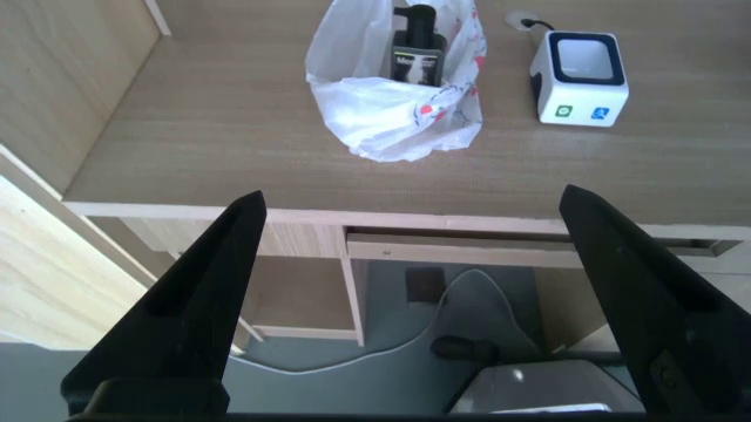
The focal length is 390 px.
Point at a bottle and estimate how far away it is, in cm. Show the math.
Location: (418, 46)
Opposite edges: (392, 42), (444, 46)
Size in the image = √((444 - 392)² + (46 - 42)²) = 52 px
Real size ≈ 6.1 cm
Distance from the camera = focal length × real size / size in the image = 390 × 6.1 / 52 = 45.8 cm
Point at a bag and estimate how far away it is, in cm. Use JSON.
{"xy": [394, 118], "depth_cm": 43.2}
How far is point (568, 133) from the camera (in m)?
0.508
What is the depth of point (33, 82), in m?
0.402
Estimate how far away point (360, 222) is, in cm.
44.5
